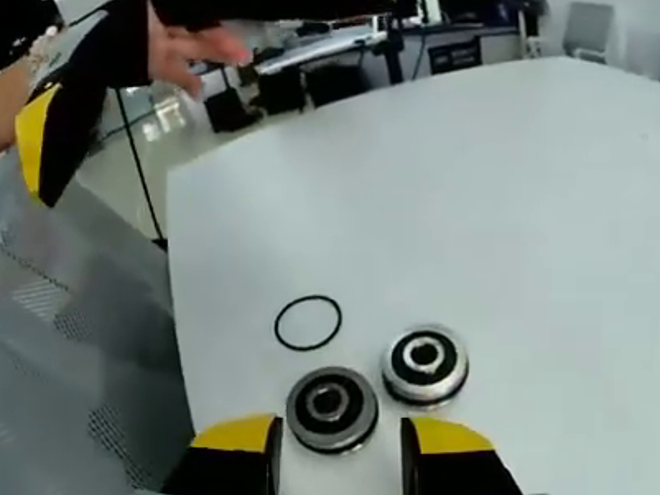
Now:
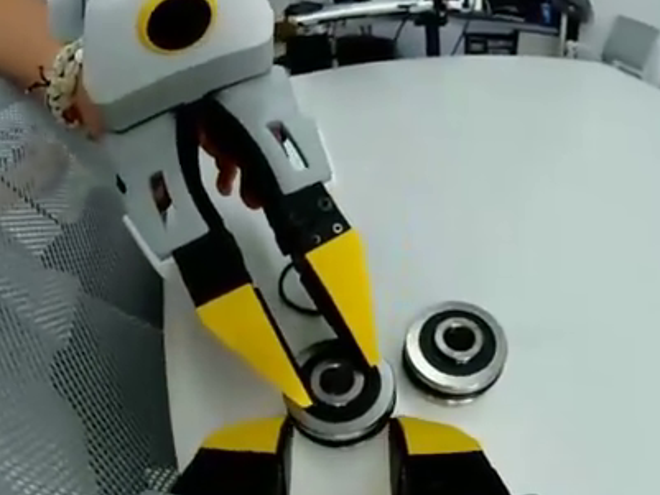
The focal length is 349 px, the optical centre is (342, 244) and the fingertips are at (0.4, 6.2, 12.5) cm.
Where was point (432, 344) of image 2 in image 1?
[401, 362]
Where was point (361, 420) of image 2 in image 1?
[349, 430]
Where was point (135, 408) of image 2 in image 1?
[166, 448]
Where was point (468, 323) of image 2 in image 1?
[431, 340]
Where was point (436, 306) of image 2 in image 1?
[405, 329]
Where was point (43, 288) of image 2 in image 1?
[69, 355]
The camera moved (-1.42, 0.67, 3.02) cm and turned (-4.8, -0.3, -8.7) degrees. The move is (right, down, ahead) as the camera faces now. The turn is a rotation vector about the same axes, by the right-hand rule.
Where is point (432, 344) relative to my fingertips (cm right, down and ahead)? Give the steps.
Same point in image 1: (401, 362)
Lens distortion: small
Corrected for the turn = (401, 362) rotated by (4.8, 0.3, 8.7) degrees = (385, 338)
Disparity in x = 385 - 432 = -47 px
Pixels from centre = 385 - 342 = 43 px
Depth = (focal length · move right - pixels from centre · move ahead) / disparity = (349 · (-1.42) - 43 · 3.02) / (-47) = (-495.58 - 129.86) / (-47) = -625.44 / (-47) = 13.3 cm
Right of the camera ≈ 3.6 cm
Down from the camera ≈ 4.0 cm
From the fingertips = (right, down, depth) - fingertips = (3.6, 4.0, 13.3) - (0.4, 6.2, 12.5) = (3.2, -2.2, 0.8) cm
Between the fingers? no
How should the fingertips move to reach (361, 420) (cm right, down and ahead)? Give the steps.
Same point in image 1: (349, 430)
Lens distortion: too large to triangulate
Depth by eye ≈ 11.0 cm
Right of the camera ≈ 0.6 cm
Down from the camera ≈ 6.1 cm
From the fingertips = (right, down, depth) - fingertips = (0.6, 6.1, 11.0) - (0.4, 6.2, 12.5) = (0.2, -0.1, -1.5) cm
Between the fingers? yes
